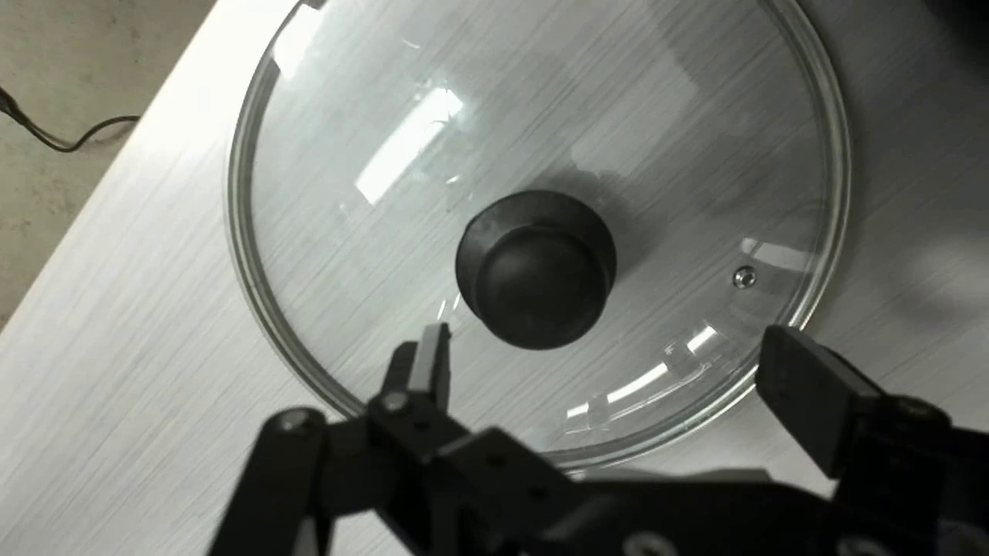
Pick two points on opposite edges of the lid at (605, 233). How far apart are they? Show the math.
True span ≈ 25.4 cm
Edge pixels: (230, 233), (841, 233)
Span in pixels = 841 − 230 = 611 px
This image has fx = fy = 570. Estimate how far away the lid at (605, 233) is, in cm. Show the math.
Depth = focal length × true span / span in pixels = 570 × 25.4 / 611 = 23.7 cm
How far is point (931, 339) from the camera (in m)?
0.26
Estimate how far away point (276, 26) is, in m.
0.21
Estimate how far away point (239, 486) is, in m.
0.09
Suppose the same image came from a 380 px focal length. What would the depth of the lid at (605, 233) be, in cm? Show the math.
Depth = focal length × true span / span in pixels = 380 × 25.4 / 611 = 15.8 cm
